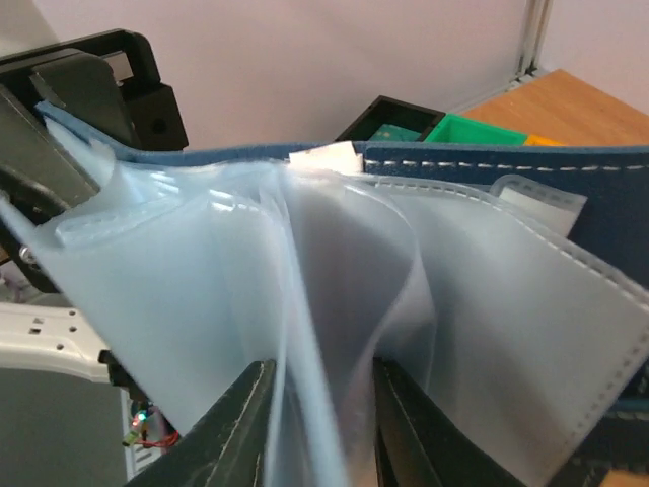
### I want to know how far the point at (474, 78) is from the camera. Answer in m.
0.758

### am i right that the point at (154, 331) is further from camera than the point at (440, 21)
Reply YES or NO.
NO

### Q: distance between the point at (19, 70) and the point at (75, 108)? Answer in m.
0.019

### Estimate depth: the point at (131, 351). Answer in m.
0.098

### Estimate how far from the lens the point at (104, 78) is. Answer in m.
0.112

